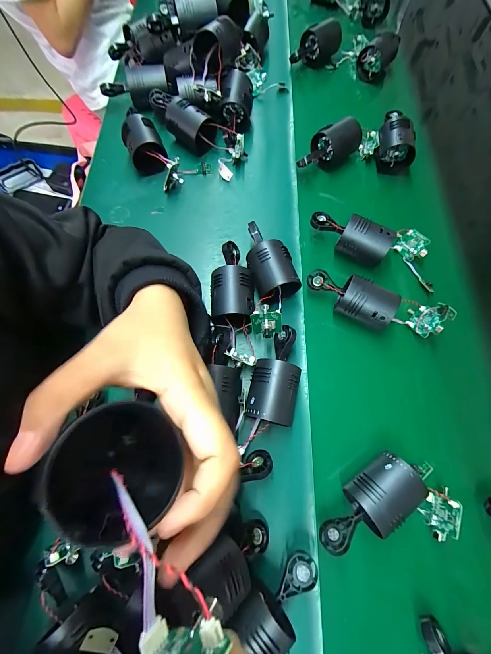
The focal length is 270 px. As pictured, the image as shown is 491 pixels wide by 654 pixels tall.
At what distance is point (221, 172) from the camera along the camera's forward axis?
43.9cm

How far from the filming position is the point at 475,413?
0.58 m

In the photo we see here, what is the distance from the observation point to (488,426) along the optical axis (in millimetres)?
563

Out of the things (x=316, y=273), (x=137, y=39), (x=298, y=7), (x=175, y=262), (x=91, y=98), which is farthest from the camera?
(x=91, y=98)

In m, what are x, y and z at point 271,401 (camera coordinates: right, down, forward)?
(0.027, 0.078, 0.286)

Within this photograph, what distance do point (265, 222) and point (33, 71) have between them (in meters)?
1.57

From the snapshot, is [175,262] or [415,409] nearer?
[175,262]

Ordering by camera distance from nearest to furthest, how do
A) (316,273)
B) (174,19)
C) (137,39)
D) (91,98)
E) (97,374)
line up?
(97,374) < (316,273) < (174,19) < (137,39) < (91,98)

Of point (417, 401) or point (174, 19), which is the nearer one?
point (174, 19)

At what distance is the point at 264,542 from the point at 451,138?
45.45 inches

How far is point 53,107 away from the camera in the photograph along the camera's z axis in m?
1.28

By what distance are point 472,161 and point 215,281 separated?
3.048ft

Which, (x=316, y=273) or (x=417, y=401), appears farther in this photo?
(x=417, y=401)

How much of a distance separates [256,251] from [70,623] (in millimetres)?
394

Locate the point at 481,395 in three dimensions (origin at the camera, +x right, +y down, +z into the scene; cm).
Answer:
(50.6, 14.7, 58.8)

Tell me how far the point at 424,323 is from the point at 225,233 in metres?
0.31

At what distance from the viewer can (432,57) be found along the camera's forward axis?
2.888 ft

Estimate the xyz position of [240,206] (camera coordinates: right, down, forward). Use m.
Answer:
(-0.008, -0.189, 0.429)

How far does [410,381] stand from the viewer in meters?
0.68

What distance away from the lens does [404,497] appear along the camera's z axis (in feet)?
0.87

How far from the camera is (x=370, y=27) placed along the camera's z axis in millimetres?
622

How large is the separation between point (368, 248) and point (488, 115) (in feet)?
2.50

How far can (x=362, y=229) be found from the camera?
14.51 inches
